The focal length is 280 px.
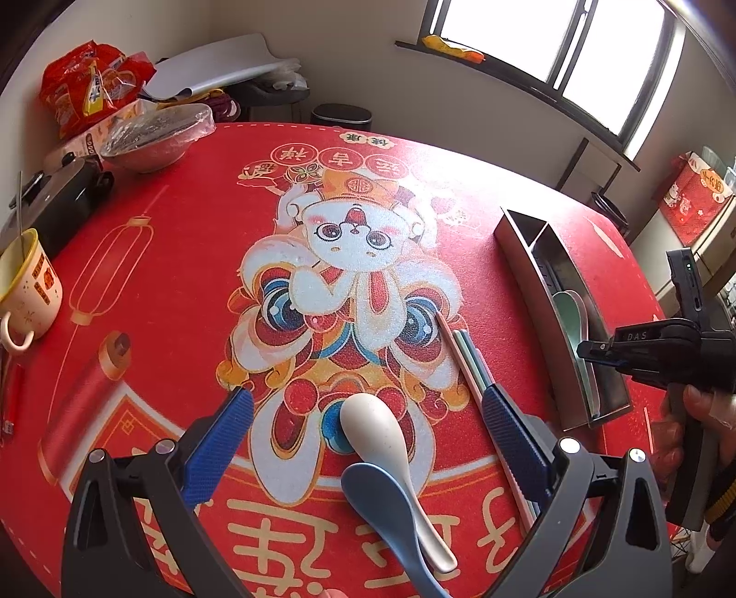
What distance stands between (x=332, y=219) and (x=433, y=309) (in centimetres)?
14.7

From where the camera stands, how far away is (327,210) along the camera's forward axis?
30.9 cm

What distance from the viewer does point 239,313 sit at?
217 mm

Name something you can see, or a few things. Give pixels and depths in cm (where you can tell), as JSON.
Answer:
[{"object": "white spoon", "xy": [382, 433], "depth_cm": 16.9}, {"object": "bench", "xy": [184, 221], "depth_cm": 26.5}, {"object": "mug", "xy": [28, 295]}, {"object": "blue spoon", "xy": [382, 502], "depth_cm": 14.1}]

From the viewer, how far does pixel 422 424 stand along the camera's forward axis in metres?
0.193

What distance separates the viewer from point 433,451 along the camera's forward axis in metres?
0.182

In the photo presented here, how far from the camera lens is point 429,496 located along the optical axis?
0.532 feet

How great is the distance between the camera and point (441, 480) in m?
0.170

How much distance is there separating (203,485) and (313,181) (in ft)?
1.162

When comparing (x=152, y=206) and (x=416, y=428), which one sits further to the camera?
(x=152, y=206)

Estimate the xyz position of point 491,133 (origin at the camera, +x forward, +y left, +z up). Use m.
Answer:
(1.030, -0.578, 0.792)

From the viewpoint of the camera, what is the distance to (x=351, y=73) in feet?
2.803

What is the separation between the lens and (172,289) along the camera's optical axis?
21.6 centimetres

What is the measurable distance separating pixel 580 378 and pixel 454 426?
0.125 m

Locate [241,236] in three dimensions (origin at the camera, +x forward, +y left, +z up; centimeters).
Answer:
(26.5, 12.8, 7.2)

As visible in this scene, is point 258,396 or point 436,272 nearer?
point 258,396

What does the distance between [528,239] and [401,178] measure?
20.8cm

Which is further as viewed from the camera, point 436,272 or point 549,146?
point 549,146
